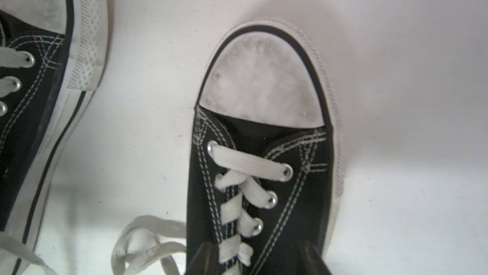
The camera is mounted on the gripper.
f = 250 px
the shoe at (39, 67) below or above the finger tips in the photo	Above.
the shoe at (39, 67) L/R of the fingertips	Left.
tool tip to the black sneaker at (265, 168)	4 cm.
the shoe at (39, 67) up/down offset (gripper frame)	Up 4 cm.
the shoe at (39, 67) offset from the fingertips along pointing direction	9 cm.
